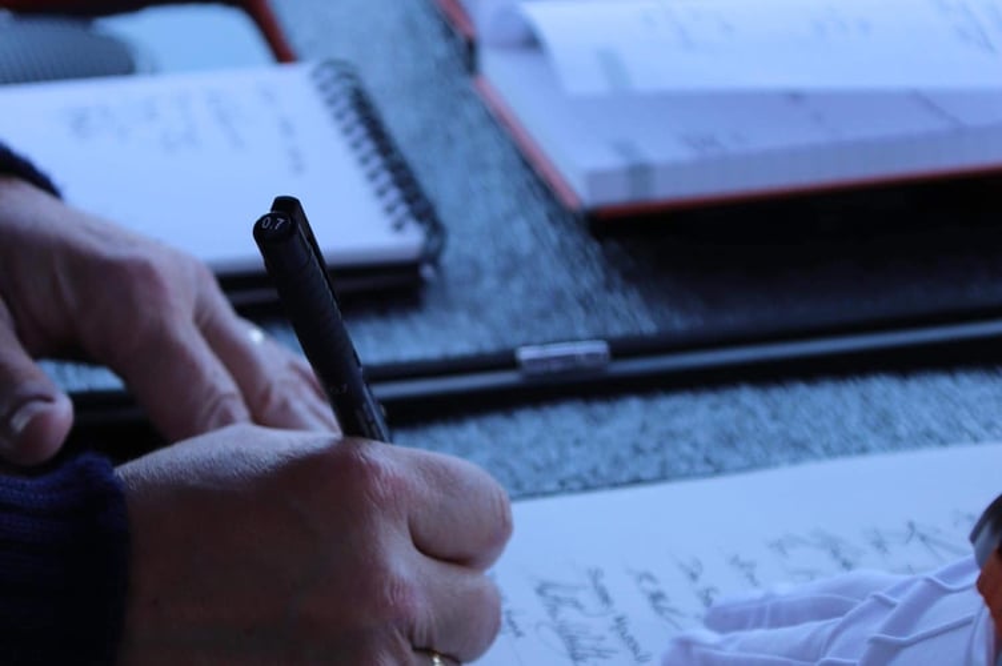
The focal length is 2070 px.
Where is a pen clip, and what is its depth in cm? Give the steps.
Position in the image: (304, 232)
Edges: (283, 196), (336, 300)
Apparent size = sqrt((336 - 283)^2 + (300 - 196)^2) = 117 px
Physical size: about 2.8 cm
Depth = focal length * physical size / apparent size = 2070 * 2.8 / 117 = 49.5 cm
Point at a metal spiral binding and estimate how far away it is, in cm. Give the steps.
Position in the image: (377, 153)
Edges: (324, 63), (436, 257)
Apparent size = sqrt((436 - 324)^2 + (257 - 63)^2) = 224 px
Physical size: about 8.5 cm
Depth = focal length * physical size / apparent size = 2070 * 8.5 / 224 = 78.5 cm
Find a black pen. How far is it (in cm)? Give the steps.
Position in the image: (316, 315)
Edges: (273, 203), (369, 437)
Apparent size = sqrt((369 - 273)^2 + (437 - 203)^2) = 253 px
Physical size: about 6.3 cm
Depth = focal length * physical size / apparent size = 2070 * 6.3 / 253 = 51.5 cm
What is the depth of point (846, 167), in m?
0.74
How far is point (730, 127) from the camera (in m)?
0.75
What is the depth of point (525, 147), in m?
0.82
